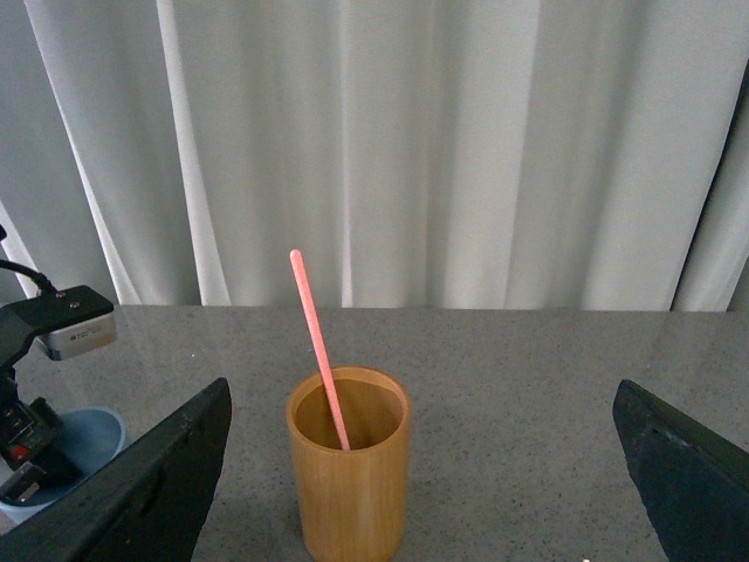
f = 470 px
1. Please tell me the depth of the cup at (349, 491) as seen from the camera.
1. 201 mm 2. 290 mm 3. 419 mm 4. 604 mm
2
2. How far left or right should I steer the arm to line up with the cup at (349, 491)?
1. right by 24 mm 2. left by 24 mm
2
3. Does the hand have to go higher or lower in its camera image to point at the cup at (349, 491)?
1. up 2. down
2
